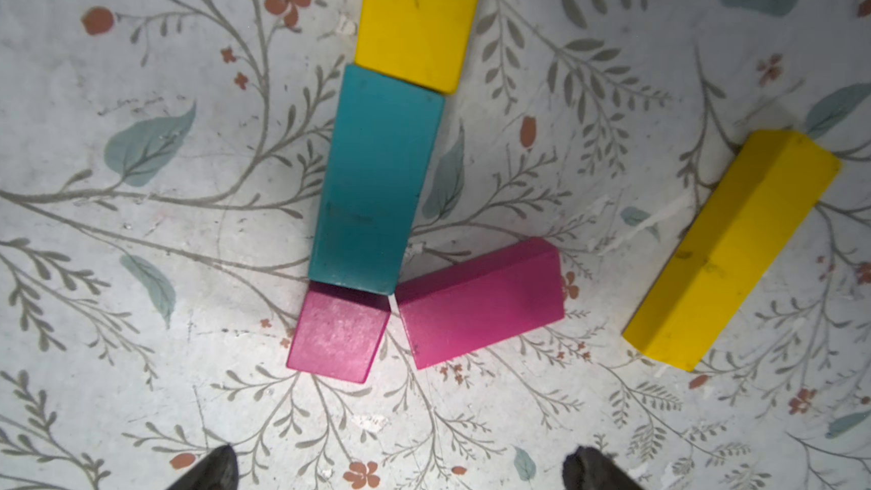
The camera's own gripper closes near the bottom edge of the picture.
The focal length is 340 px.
Prompt: What is the up/down distance the TCP must travel in the tool frame to align with the yellow block at (418, 25)? Round it.
Response: 10 cm up

Prompt: Gripper-to-teal block at (376, 183) alignment offset, please. Round it.
Response: 1 cm left / 6 cm up

Prompt: Must the end effector translate rightward to align with the short magenta block at (339, 336)?
Response: no

Prompt: Say whether the arm needs to shift left or right to align with the longer magenta block at (480, 302).
Response: right

